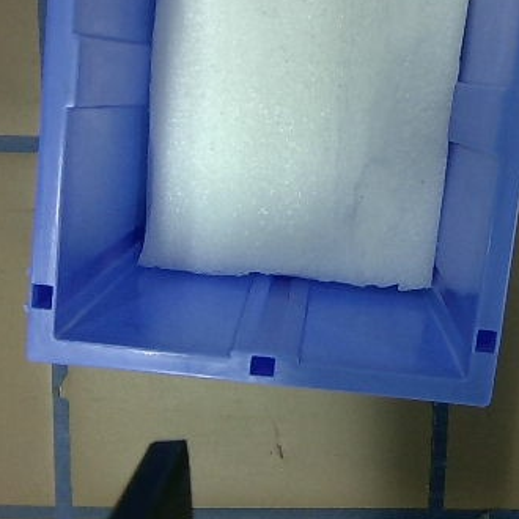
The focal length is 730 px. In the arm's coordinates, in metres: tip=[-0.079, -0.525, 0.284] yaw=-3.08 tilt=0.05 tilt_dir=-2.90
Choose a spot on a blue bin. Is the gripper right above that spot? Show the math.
Blue bin: at (103, 310)
Going straight down, the gripper lands at: (355, 248)
Gap right in the image ≈ -0.123 m
Gap up in the image ≈ -0.014 m
Image right, in the arm's axes = (cos(yaw), sin(yaw)) = (cos(-3.08), sin(-3.08)) = (-0.998, -0.062)
Image up, in the arm's axes = (-sin(yaw), cos(yaw)) = (0.062, -0.998)
Move = gap right × image right + gap up × image up = -0.123 × (-0.998, -0.062) + (-0.014) × (0.062, -0.998) = (0.122, 0.022) m
Goal = tip + move = (-0.079, -0.525) + (0.122, 0.022) = (0.043, -0.503) m
Length of the move = √(0.122² + 0.022²) = 0.124 m
Lined up (within 0.02 m)? 0.124 ≥ 0.02, so no
